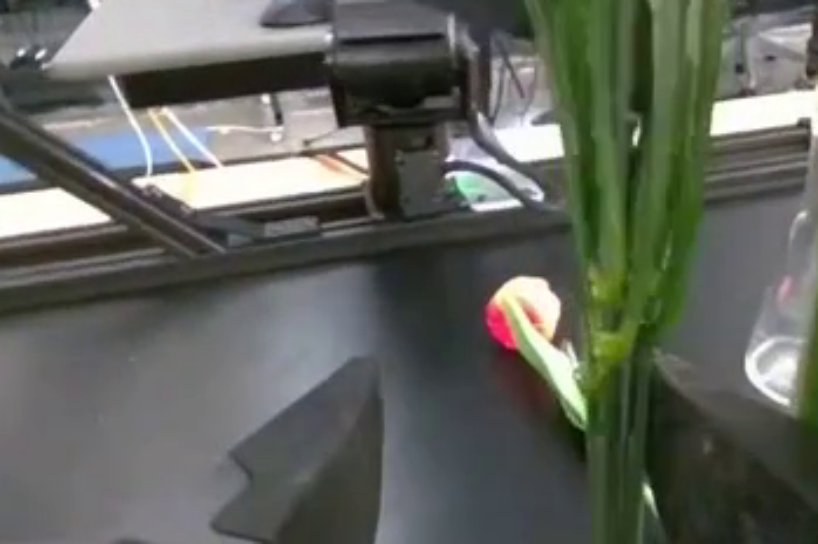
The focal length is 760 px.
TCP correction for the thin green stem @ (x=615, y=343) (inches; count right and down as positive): [0.4, -0.4]
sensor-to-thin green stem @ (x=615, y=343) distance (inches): 3.9
